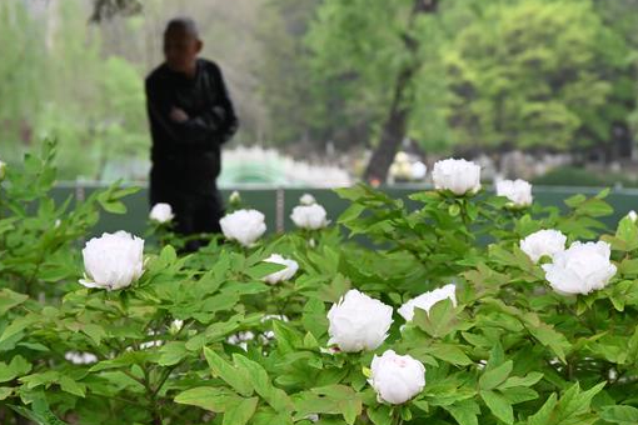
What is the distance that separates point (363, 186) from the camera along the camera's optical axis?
120 inches

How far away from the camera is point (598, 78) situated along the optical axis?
55262 millimetres

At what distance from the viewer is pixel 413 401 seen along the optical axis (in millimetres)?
1817

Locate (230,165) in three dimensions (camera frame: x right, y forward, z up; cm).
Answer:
(-471, 5235, 250)

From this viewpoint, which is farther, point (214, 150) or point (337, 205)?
point (337, 205)

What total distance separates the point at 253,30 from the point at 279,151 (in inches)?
425

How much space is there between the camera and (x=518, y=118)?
173 ft

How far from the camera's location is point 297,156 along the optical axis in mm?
66008

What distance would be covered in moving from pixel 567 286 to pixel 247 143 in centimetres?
6666

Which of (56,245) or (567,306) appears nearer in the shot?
(567,306)

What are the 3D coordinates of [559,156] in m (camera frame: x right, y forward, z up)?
(15.62, 63.49, 3.61)

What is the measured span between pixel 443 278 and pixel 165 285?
0.97 m

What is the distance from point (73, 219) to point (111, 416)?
0.78 m

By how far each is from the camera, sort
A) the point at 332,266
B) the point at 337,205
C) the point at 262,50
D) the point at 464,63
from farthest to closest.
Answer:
the point at 262,50
the point at 464,63
the point at 337,205
the point at 332,266

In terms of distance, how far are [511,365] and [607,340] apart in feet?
1.29

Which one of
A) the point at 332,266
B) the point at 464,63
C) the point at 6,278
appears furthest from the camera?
the point at 464,63

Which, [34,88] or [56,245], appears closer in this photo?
[56,245]

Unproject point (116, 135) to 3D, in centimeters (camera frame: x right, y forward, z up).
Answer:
(-1160, 5639, 442)

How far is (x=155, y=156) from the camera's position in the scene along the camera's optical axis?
7065 millimetres

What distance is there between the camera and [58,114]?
178 ft

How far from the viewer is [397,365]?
1.77 m

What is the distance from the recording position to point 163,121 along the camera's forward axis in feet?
22.6

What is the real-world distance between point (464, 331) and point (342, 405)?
54cm
